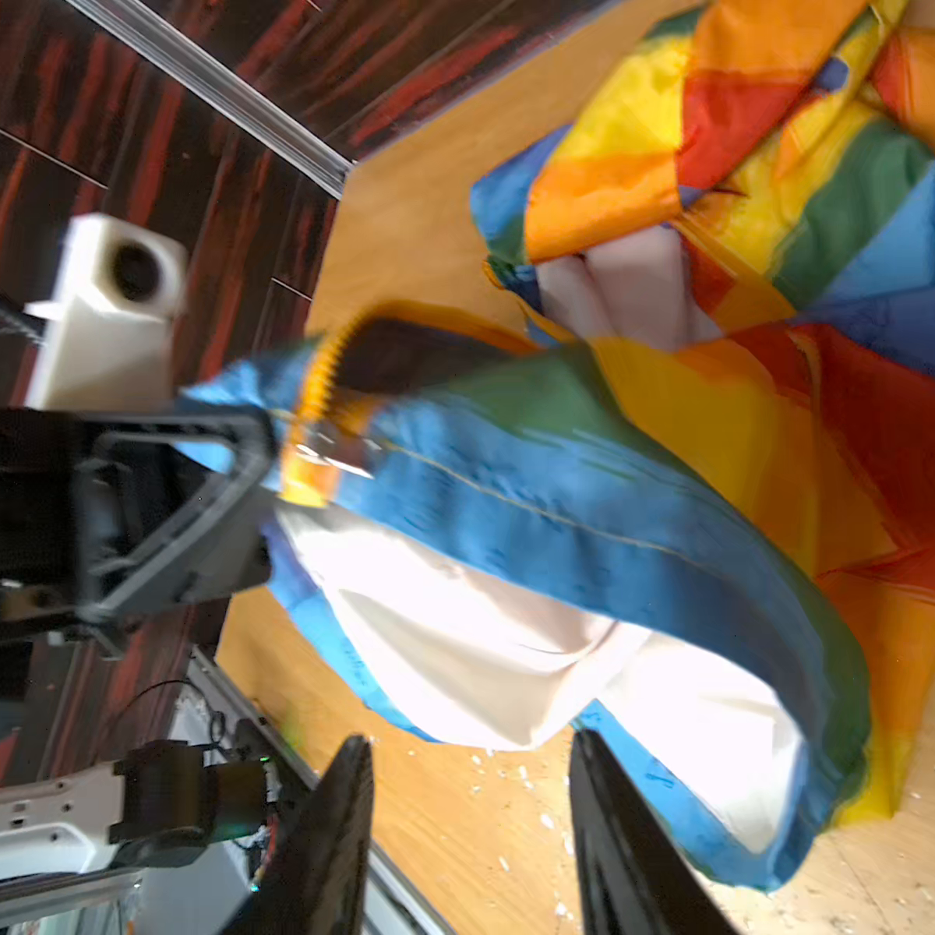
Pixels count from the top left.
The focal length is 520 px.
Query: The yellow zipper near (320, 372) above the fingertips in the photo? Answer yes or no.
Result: yes
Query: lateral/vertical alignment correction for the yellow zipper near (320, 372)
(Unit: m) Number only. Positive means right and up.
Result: -0.038, +0.041
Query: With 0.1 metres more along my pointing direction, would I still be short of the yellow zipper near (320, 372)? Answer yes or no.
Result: no
